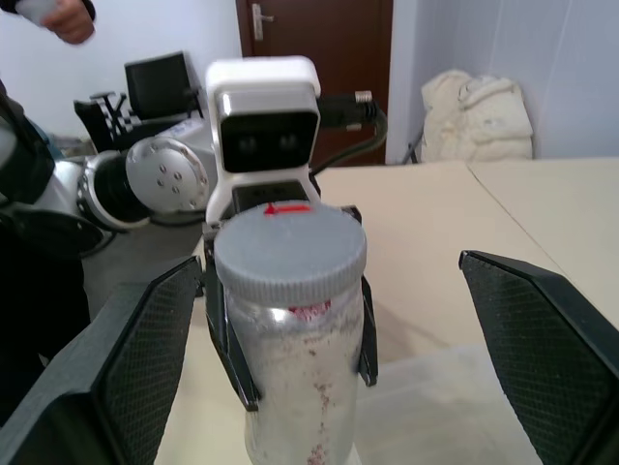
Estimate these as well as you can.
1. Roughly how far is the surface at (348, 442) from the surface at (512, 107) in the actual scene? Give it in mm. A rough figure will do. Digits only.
1156
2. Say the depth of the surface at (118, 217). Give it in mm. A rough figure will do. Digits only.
321
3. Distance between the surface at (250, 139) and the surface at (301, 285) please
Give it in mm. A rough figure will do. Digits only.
95
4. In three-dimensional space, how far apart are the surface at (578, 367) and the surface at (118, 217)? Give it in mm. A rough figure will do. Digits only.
328
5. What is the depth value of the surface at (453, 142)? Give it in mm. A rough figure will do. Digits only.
1155
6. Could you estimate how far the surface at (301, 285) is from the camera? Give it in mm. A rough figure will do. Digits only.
102
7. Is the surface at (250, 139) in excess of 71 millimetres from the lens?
Yes
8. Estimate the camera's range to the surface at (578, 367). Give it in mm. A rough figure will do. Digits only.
61
